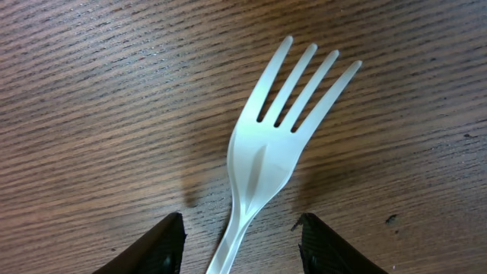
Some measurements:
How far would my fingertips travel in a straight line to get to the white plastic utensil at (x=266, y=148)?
Something like 1.2 in.

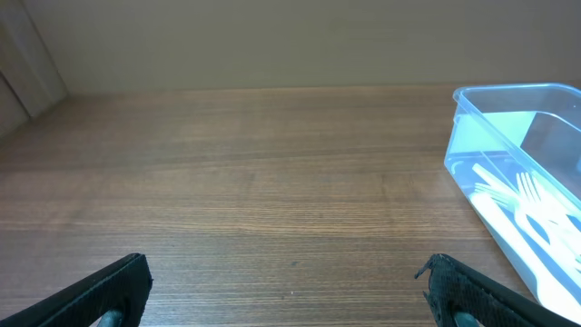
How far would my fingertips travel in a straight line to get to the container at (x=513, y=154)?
Something like 9.8 in.

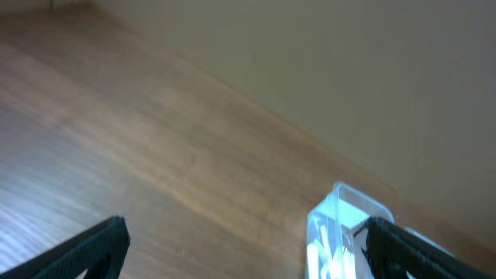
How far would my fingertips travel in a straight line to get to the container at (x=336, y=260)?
Something like 12.7 in.

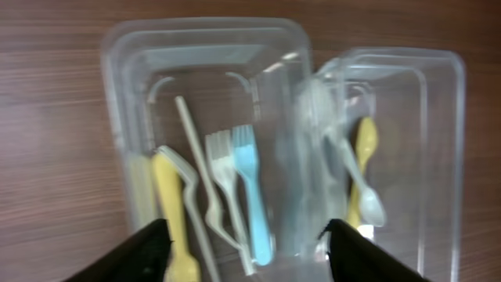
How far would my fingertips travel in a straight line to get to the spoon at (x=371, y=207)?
Something like 10.4 in.

